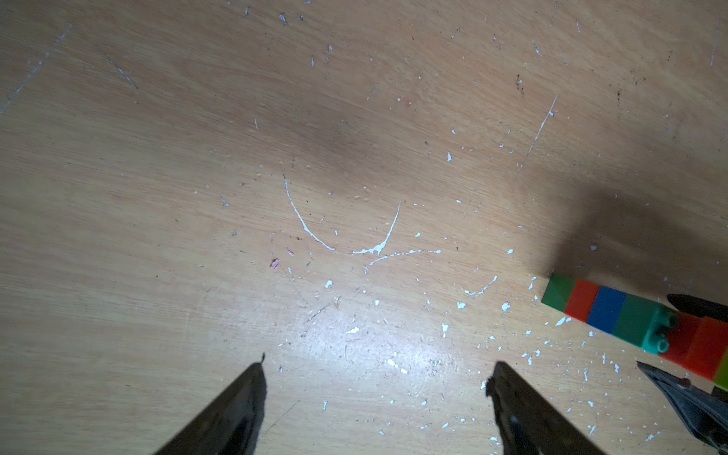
Q1. What's the distance from my viewpoint to the spot at pixel column 237, row 308? A rough figure will do. Spell it out.
A1. Twenty-one centimetres

Q2. what is distance of the spot at pixel column 247, row 424 to the camera
A rough figure will do. Spell it out.
A2. Eight centimetres

Q3. What distance separates the spot at pixel column 104, row 404 from the camera? A rough figure will do. Spell it out.
A3. Nineteen centimetres

Q4. Tell me how far into the scene the spot at pixel column 202, row 104 sits, measured from the camera. A rough figure will do. Spell it out.
A4. Nineteen centimetres

Q5. Next, the distance between the spot at pixel column 237, row 308 and the spot at pixel column 247, row 21. A rough figure will do. Spell it out.
A5. Twenty centimetres

Q6. How much is the distance from the spot at pixel column 486, row 128 to the spot at pixel column 104, row 404? A rough figure will do. Spell it out.
A6. Thirty-eight centimetres

Q7. What's the distance to the spot at pixel column 480, row 347 from the camera position? A rough figure will do. Spell it out.
A7. Twenty-six centimetres

